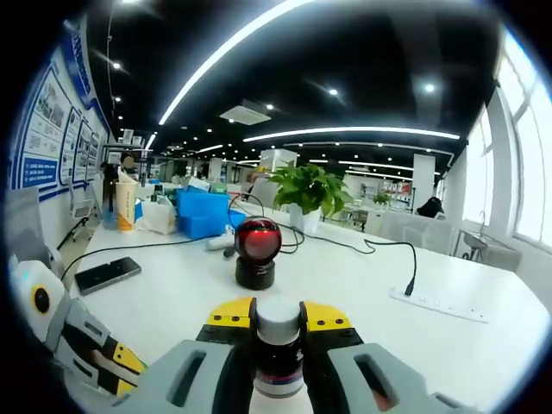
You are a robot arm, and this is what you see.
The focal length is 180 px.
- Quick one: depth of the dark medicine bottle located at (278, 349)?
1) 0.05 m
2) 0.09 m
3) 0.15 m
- 2
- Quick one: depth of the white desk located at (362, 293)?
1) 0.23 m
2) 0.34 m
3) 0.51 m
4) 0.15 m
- 2
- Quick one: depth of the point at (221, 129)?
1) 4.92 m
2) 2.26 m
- 1
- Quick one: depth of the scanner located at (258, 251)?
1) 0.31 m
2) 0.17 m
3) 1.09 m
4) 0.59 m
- 1
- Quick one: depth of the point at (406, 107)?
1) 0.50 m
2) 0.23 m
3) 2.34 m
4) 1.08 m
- 3
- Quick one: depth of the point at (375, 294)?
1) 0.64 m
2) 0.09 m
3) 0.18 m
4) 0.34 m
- 4
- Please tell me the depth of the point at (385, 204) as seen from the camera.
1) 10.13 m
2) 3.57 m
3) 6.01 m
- 2
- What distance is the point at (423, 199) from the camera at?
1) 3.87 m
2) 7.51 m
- 1
